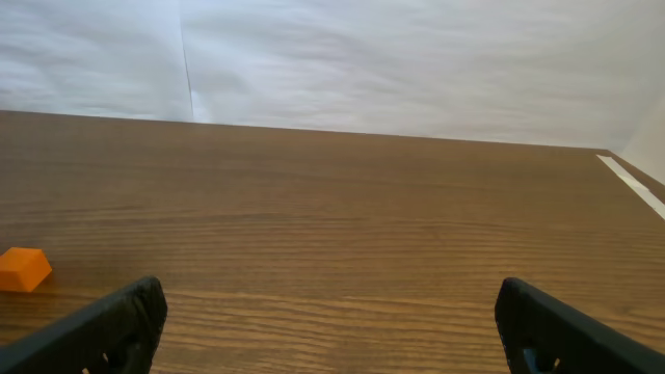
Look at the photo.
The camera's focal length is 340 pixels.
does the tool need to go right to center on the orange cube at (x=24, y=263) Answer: no
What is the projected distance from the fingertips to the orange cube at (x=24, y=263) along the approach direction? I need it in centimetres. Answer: around 14.6 centimetres
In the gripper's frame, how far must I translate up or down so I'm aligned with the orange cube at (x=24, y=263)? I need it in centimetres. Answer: down 11.7 centimetres
